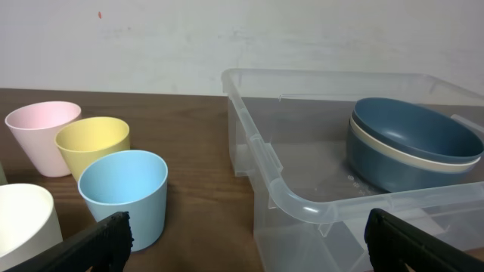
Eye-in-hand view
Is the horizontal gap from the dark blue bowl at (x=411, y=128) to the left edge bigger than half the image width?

Yes.

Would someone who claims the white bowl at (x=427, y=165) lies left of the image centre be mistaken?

Yes.

